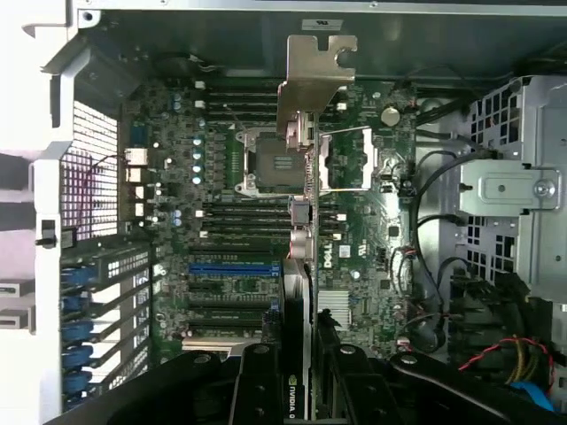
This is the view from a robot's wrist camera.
Of the two, point (267, 300) and point (119, 382), which one is farther back? Format: JSON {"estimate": "point (267, 300)"}
Range to point (168, 243)? In metres, please. Format: JSON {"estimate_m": 0.382}
Need depth of point (478, 251) from the camera. In metres, please. Format: JSON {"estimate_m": 0.363}
Measure how far point (168, 243) and point (478, 251) are from each other. In metres, please. Format: JSON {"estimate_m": 0.331}
Which of the two, point (107, 34) or point (516, 301), is further from the camera? Format: JSON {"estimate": "point (516, 301)"}
Camera-to-point (88, 335) range? In metres, please. Format: JSON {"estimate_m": 0.269}
Can you estimate how far point (119, 382) is from point (88, 335)? In metres, please. Format: JSON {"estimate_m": 0.068}
